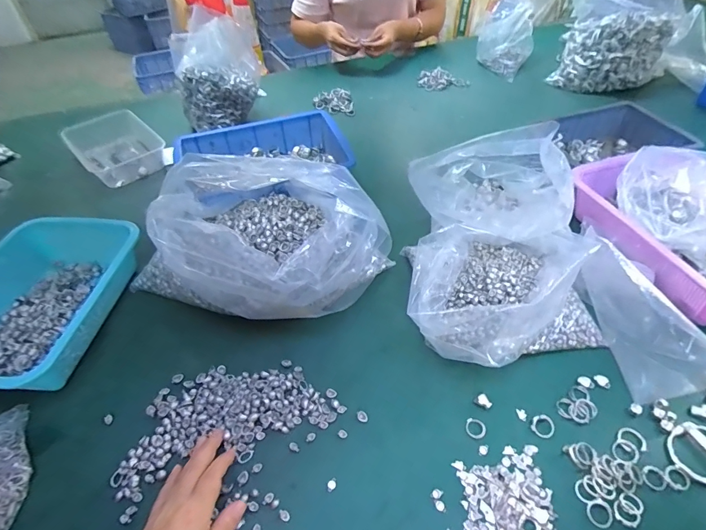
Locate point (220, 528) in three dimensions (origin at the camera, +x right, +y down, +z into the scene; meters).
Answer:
(-0.123, 0.242, 0.363)

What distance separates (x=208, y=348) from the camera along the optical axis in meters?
0.520

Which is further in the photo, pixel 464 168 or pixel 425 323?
pixel 464 168

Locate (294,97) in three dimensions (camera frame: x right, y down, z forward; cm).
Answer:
(-15.1, -42.8, 101.0)

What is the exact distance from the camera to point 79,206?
3.087ft

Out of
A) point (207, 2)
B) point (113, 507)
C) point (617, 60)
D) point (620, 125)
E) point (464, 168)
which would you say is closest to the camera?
point (113, 507)

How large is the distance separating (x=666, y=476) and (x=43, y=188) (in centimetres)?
112.7

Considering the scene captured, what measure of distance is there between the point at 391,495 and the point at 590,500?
19.1cm

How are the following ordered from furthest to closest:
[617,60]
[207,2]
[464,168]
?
[207,2], [617,60], [464,168]

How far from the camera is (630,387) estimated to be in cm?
45.8

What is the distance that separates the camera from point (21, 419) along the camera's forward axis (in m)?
0.473

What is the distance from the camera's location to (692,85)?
952mm

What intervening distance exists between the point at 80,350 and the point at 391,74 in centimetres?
95.6

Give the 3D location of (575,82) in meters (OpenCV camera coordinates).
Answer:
(0.538, -0.442, 0.961)

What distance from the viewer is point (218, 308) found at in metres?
0.520

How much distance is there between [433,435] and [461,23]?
8.370 feet

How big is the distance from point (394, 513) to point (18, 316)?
1.934ft

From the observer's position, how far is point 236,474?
0.416 meters

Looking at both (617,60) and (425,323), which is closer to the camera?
(425,323)

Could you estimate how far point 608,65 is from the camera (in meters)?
0.909

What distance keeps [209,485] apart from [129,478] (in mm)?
106

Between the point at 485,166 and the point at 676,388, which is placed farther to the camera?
the point at 485,166

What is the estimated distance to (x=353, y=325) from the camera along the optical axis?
533 mm
